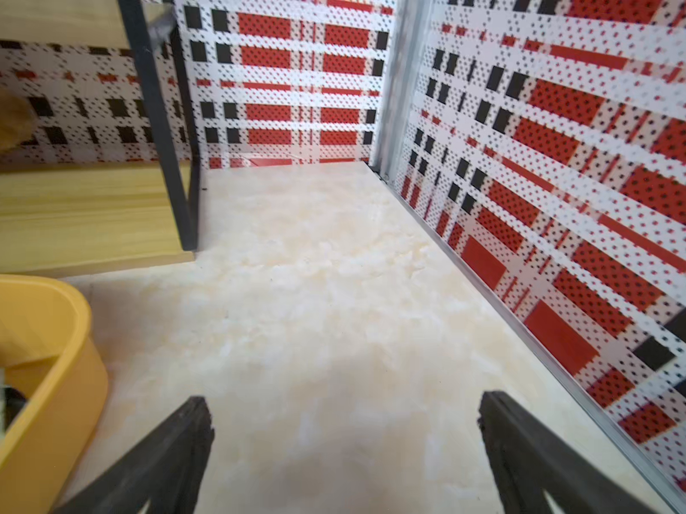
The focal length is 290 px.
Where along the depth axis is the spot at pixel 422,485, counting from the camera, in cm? I'd estimate 17.5 centimeters.
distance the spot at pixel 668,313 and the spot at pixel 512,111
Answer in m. Estimated: 0.215 meters.
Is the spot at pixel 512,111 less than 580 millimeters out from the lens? yes
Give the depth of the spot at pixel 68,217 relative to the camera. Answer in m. 0.301 meters or so.
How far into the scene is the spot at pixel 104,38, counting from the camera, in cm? Roughly 17.7 centimeters from the viewpoint.
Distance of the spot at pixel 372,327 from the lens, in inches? The spot at pixel 372,327 sits about 10.1 inches away.
